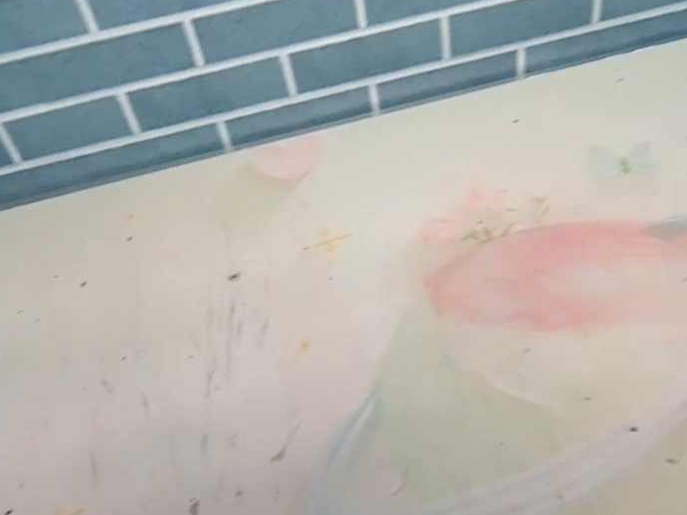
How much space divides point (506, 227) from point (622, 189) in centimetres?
7.6

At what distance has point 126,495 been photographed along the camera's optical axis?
1.085 feet

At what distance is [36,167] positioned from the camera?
52.0 cm

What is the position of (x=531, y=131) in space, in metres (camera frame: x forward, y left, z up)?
(0.444, -0.130, 0.081)

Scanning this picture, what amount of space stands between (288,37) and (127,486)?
28.9 cm

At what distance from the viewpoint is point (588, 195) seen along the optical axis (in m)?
0.393

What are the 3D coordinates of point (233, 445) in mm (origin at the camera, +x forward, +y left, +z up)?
(335, 51, -81)

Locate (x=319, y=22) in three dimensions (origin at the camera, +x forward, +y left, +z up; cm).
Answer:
(46.8, 1.6, 15.9)

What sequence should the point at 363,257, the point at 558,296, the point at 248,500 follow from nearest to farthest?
the point at 248,500 < the point at 558,296 < the point at 363,257

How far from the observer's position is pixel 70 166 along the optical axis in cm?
52.4

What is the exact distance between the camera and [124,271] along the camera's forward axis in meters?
0.434

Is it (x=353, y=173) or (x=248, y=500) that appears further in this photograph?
(x=353, y=173)

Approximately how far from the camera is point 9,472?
1.165 feet

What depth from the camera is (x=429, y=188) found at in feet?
1.392

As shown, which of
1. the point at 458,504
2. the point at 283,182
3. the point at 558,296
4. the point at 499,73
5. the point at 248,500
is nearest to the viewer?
the point at 458,504

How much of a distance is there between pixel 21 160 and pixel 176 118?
0.391 feet

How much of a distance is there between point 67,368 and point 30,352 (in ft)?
0.099

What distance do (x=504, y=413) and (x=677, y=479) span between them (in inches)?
2.94

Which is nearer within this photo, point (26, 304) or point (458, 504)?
point (458, 504)

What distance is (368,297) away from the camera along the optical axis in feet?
1.226

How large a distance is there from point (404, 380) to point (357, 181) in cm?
14.9

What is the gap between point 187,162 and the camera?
1.729ft

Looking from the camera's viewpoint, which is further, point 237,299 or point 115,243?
point 115,243
